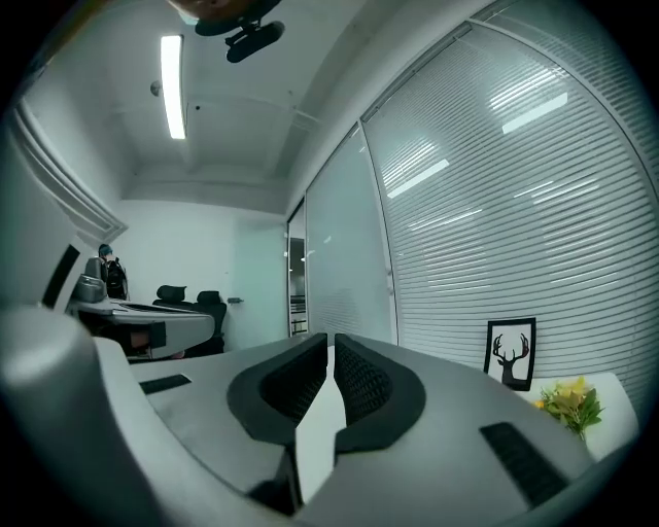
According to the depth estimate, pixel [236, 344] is 1939 millimeters from the camera.
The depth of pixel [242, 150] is 2182 millimeters.
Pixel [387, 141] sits 760 millimeters from the camera.
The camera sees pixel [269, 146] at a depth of 2189 millimeters.
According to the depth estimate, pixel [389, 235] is 762 millimeters from the camera.
